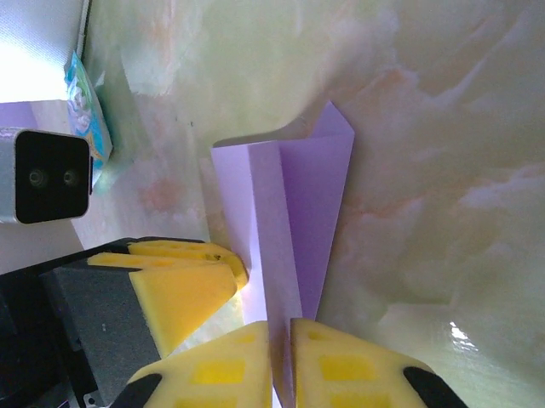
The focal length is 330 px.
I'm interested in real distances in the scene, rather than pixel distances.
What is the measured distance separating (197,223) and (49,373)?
9.4 centimetres

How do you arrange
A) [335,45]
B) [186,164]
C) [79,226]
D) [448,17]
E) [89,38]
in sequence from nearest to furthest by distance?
[448,17]
[335,45]
[186,164]
[89,38]
[79,226]

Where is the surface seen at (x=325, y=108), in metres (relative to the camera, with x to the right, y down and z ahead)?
(0.015, -0.029, 0.099)

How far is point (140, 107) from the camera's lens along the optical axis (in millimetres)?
208

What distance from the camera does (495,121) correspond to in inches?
2.65

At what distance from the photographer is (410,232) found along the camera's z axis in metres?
0.089

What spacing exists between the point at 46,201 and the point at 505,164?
180mm

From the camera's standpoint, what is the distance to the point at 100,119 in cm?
24.6

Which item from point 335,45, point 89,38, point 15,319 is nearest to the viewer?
point 335,45

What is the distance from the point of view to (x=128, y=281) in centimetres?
12.3

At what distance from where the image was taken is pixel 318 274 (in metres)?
0.116

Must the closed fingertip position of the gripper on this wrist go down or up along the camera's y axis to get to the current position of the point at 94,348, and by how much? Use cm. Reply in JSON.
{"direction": "down", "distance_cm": 2.0}

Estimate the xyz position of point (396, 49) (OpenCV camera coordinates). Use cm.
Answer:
(2.9, -3.7, 7.8)

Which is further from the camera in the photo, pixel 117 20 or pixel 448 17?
pixel 117 20

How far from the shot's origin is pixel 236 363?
0.069 m

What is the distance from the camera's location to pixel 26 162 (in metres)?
0.146

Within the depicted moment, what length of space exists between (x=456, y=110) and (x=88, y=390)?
6.75 inches

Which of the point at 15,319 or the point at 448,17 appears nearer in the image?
the point at 448,17

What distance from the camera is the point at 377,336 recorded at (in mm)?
108

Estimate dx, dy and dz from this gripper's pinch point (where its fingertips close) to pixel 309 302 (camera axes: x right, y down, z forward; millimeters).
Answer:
(11, 0, 30)

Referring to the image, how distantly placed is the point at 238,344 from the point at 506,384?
0.217 feet

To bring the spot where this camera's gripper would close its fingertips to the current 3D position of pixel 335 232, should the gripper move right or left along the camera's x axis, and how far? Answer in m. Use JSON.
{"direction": "right", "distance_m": 0.018}

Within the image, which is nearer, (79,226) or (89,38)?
(89,38)

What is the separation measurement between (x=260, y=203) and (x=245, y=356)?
1.64 inches

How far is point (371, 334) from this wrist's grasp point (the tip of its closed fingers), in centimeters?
3.5

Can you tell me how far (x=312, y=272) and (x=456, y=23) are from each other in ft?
0.269

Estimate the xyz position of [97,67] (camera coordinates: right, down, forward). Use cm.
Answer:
(-13.6, -10.5, 25.1)
